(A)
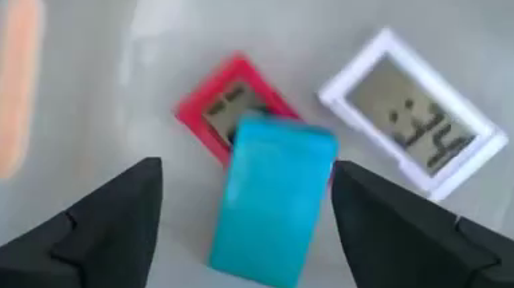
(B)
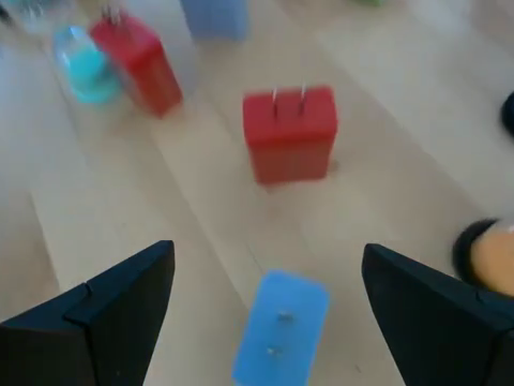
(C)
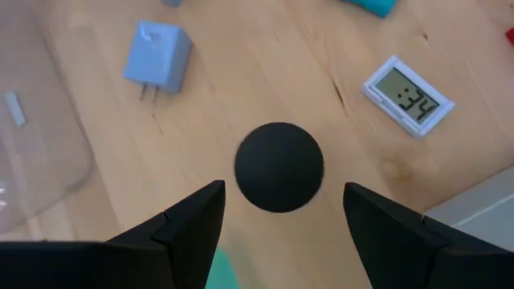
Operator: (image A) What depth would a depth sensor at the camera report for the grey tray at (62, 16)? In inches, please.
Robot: 7.1 in or so.
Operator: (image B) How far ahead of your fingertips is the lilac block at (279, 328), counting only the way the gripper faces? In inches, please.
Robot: Estimated 0.5 in.
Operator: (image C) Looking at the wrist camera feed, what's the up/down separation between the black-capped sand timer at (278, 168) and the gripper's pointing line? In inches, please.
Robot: Offset is 0.6 in up.
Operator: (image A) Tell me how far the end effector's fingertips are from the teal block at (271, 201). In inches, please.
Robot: 1.9 in away.
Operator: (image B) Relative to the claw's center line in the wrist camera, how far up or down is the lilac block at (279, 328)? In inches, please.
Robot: Shift 1.5 in down to line up.
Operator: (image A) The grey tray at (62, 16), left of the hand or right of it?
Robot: Left for the grey tray at (62, 16).
